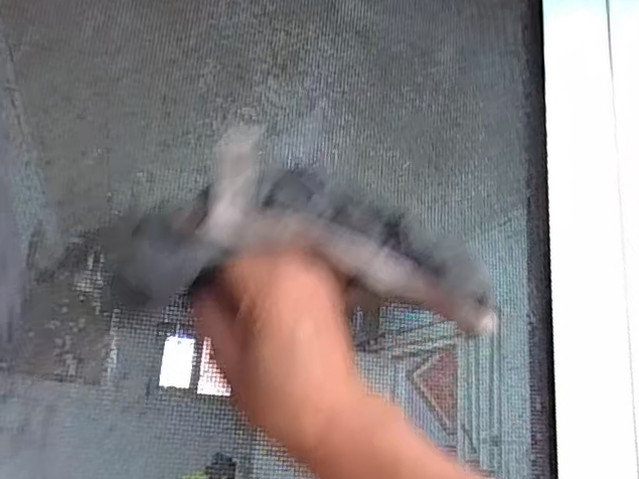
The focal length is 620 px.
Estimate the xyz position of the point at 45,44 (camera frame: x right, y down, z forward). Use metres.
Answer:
(-0.156, -0.111, 0.346)

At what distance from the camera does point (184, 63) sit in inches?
14.47

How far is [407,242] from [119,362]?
161 mm

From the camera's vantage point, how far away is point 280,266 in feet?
0.95

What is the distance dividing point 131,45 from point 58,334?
17.2 centimetres

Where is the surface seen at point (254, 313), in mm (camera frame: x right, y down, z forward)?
(-30, 34, 283)

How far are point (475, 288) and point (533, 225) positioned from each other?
0.10 meters

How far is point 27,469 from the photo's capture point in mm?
294

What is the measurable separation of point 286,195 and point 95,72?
0.15m

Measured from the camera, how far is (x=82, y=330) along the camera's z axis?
0.31 meters

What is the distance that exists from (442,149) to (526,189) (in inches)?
2.43

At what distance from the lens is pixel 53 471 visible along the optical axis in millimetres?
297

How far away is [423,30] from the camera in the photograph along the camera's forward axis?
0.42 m

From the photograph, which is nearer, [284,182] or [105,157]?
[284,182]

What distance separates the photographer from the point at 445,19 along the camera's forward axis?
42.7 cm

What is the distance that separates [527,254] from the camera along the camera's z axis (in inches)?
15.73

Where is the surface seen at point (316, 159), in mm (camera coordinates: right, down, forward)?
(-2, -49, 378)

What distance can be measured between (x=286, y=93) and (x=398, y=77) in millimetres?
78

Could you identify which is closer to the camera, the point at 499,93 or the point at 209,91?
the point at 209,91

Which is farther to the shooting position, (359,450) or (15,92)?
(15,92)

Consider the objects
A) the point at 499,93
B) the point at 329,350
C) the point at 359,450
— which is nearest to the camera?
the point at 359,450

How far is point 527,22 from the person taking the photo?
0.44 metres

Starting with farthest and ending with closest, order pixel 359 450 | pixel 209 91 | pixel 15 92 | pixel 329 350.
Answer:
pixel 209 91, pixel 15 92, pixel 329 350, pixel 359 450
